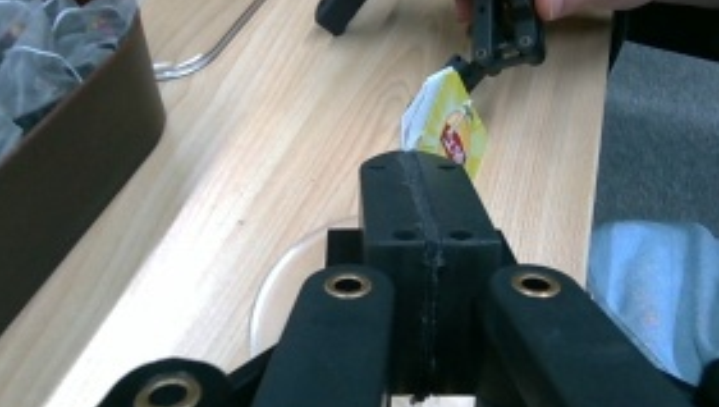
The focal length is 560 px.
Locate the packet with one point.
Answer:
[446,124]

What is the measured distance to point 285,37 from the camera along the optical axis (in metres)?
0.352

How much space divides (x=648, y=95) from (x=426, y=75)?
1223 mm

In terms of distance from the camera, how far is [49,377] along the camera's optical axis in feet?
0.684

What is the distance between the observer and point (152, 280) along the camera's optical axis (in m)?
0.238

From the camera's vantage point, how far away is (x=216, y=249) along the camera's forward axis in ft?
0.816

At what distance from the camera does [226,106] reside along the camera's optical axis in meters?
0.308

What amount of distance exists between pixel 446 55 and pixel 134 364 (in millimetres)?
253

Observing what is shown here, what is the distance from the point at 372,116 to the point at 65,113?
15.5 cm

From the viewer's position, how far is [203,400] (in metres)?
0.060

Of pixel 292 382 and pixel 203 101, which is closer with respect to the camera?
pixel 292 382

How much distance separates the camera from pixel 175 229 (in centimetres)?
25.5

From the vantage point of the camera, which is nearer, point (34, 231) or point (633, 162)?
point (34, 231)

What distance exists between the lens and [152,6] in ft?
1.185

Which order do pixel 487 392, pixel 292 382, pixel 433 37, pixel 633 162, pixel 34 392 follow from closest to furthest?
pixel 292 382 → pixel 487 392 → pixel 34 392 → pixel 433 37 → pixel 633 162

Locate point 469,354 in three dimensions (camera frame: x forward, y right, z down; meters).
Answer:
(0.089, 0.018, 0.024)

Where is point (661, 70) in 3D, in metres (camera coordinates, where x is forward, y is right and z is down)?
(1.413, 0.777, -0.342)

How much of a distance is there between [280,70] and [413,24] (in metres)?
0.101
